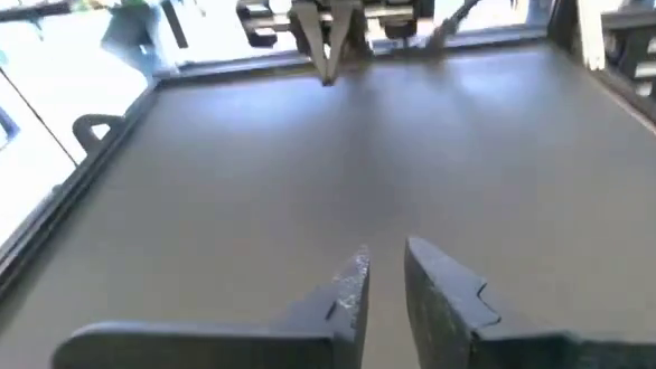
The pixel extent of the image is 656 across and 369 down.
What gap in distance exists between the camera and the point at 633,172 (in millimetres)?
366

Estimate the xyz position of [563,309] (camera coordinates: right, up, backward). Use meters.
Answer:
(0.182, -0.096, -0.268)

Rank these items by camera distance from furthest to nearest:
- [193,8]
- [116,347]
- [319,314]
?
[193,8] → [319,314] → [116,347]

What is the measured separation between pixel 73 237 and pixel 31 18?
1.835 metres

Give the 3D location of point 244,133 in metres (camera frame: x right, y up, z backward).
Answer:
(-0.117, 0.072, -0.521)

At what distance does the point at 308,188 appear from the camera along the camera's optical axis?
416mm

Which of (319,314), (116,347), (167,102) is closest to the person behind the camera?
(116,347)

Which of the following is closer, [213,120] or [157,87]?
[213,120]

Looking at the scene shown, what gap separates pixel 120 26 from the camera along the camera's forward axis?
7.354 feet

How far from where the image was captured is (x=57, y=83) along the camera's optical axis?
8.902 ft

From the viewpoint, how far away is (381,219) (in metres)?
0.365

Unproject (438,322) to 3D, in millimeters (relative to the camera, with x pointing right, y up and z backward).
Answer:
(23, -28, -72)

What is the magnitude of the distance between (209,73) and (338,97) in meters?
0.258

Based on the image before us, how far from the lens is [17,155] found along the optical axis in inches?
85.92

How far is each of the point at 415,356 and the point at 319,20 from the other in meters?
0.307

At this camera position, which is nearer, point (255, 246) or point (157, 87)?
point (255, 246)

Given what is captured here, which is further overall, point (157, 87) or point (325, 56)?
point (157, 87)

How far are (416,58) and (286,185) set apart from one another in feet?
1.187

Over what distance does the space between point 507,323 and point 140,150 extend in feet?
1.813

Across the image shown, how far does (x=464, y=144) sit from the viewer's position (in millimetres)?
439

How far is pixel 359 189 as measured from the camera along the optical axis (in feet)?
1.322

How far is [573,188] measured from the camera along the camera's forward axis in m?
0.361

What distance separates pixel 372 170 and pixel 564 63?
388 mm
